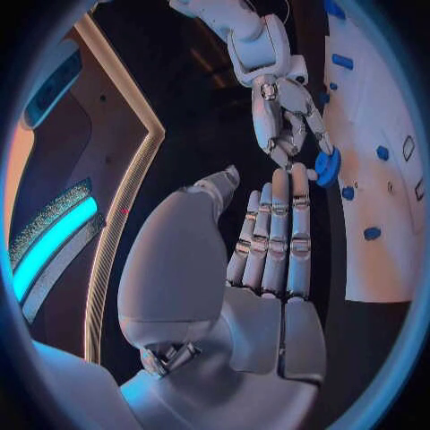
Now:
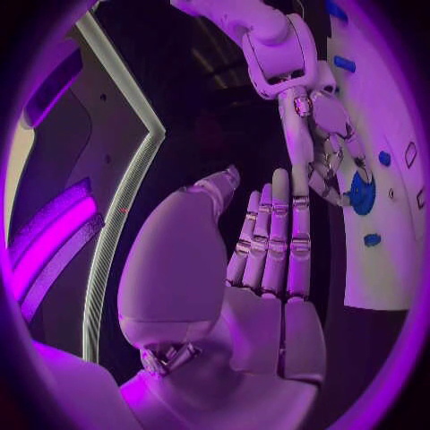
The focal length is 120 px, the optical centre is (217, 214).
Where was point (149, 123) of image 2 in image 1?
[148, 123]
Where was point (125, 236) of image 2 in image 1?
[126, 236]
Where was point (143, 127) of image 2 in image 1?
[143, 127]
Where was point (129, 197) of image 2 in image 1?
[129, 198]
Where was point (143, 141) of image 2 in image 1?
[143, 141]
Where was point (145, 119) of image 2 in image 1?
[144, 119]
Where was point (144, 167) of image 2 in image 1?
[144, 168]
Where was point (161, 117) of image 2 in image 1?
[161, 118]
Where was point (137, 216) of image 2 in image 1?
[137, 216]
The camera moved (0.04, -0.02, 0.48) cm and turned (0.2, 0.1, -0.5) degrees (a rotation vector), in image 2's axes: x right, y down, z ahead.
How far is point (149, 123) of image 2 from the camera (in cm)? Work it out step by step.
In image 1: (148, 123)
Lens distortion: too large to triangulate
Depth ~ 143.4 cm
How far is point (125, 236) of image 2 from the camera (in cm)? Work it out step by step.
In image 1: (126, 236)
Lens distortion: too large to triangulate
Depth ~ 115.4 cm
